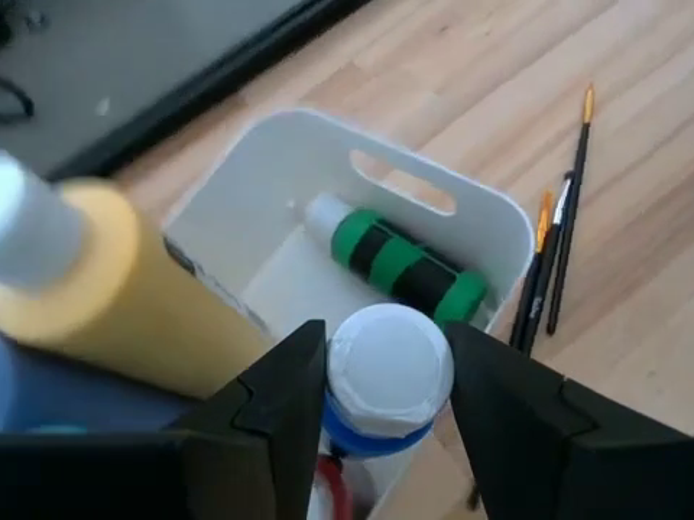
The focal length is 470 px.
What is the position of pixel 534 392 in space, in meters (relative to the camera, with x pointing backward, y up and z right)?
(-0.069, -0.020, 0.028)

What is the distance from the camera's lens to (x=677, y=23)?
0.973 feet

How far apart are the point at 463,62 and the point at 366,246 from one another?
16.8cm

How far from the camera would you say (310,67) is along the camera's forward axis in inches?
13.36

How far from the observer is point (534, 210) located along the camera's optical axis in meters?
0.261

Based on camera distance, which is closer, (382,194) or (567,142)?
(382,194)

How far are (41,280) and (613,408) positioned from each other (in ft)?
0.416

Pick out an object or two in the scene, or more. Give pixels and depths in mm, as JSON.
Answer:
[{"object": "leaning yellow bottle", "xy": [126, 289], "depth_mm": 125}, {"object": "white tub", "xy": [466, 217], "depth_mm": 200}, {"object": "green bottle", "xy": [407, 267], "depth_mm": 220}]

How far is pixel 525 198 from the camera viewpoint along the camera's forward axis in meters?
0.266

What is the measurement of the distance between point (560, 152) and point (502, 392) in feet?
0.782

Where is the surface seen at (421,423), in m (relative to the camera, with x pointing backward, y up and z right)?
(-0.091, -0.032, 0.015)

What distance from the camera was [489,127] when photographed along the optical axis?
290 mm

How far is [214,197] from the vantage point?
0.715 ft

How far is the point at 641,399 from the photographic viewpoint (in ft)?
0.699

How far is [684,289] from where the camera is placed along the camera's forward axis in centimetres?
22.9

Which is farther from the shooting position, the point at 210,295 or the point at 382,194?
the point at 382,194

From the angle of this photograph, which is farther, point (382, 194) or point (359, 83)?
point (359, 83)

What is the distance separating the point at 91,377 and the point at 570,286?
218 millimetres
